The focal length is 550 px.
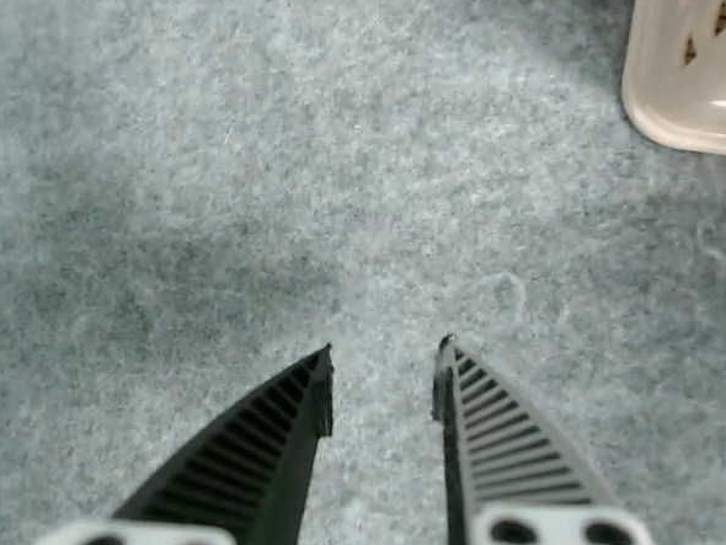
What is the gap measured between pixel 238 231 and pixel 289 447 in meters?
0.093

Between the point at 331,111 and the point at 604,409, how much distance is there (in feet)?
0.399

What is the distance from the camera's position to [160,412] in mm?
176

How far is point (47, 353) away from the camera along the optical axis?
0.596 ft

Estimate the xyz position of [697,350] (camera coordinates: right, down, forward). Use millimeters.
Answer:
(96, 22, 160)

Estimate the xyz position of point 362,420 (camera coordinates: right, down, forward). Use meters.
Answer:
(0.000, 0.045, 0.168)

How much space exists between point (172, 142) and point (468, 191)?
96 mm

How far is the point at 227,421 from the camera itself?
0.101 m

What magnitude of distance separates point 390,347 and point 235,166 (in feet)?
0.248

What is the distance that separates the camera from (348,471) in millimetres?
168

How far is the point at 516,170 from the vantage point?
0.552 feet

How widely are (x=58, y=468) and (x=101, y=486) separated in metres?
0.016

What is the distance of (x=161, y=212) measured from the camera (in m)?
0.180

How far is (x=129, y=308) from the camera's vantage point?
0.179 meters

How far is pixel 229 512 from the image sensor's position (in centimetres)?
8.2

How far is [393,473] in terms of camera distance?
16.7 cm

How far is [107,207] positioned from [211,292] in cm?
4.5

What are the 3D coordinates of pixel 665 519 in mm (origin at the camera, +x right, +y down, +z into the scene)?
(86, 71, 158)
